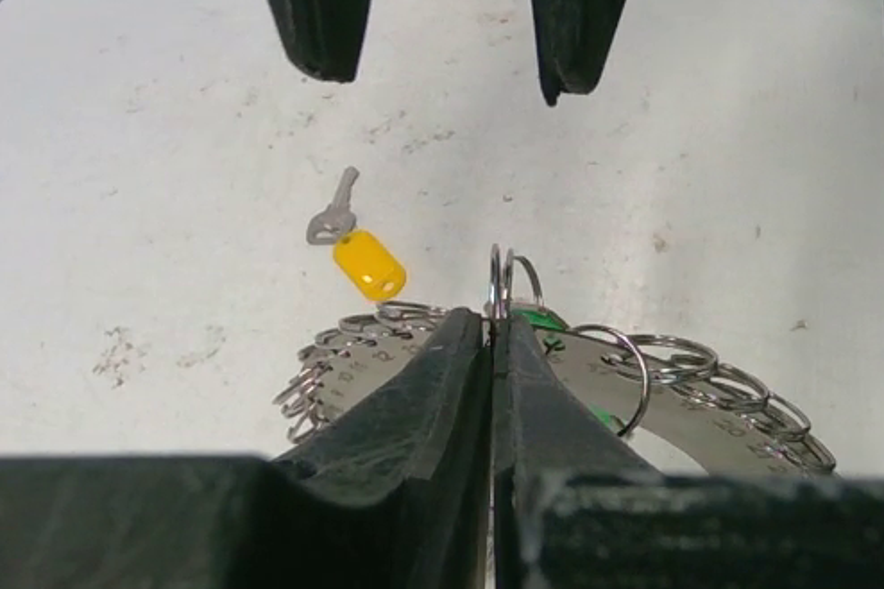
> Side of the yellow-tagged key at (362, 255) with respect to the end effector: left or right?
left
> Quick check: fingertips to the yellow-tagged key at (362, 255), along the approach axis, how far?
0.152 meters
